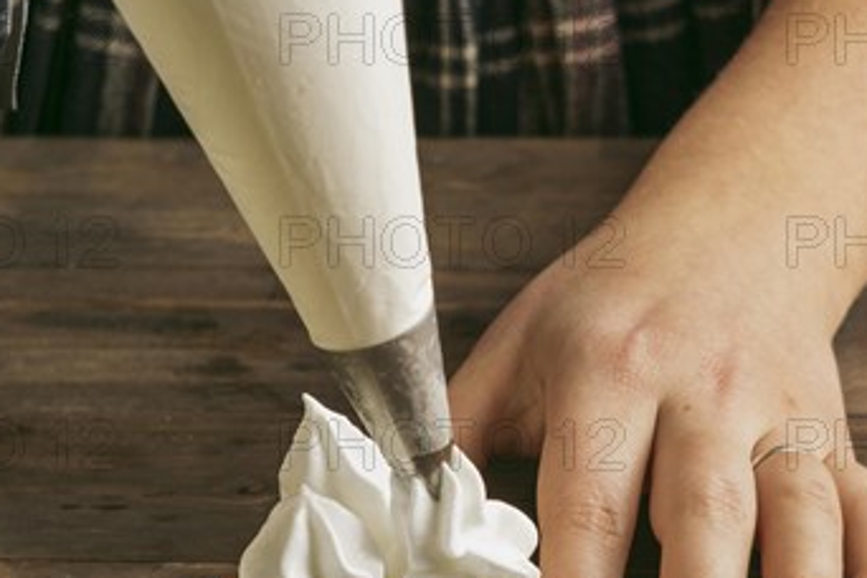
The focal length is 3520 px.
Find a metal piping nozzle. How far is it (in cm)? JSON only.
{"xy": [401, 399], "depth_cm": 84.3}
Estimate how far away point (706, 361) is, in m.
0.999
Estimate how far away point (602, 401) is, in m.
0.981
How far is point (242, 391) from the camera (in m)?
1.047
